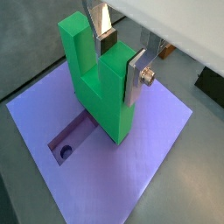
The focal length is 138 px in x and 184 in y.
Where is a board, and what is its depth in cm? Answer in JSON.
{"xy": [153, 158], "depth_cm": 19.9}
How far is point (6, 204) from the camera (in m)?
0.212
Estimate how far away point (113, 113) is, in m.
0.165
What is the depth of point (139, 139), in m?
0.212
